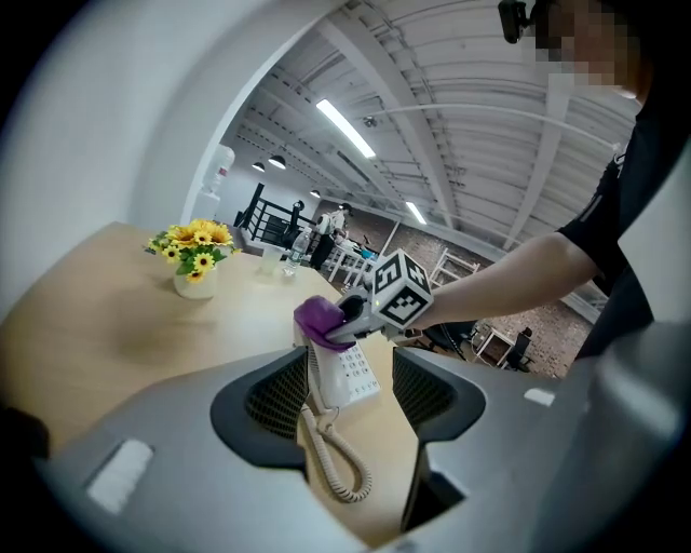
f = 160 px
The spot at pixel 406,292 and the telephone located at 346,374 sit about 21 centimeters from each other.
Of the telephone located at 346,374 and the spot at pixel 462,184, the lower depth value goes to the telephone located at 346,374.
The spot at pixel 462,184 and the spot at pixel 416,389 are 379 centimeters apart.
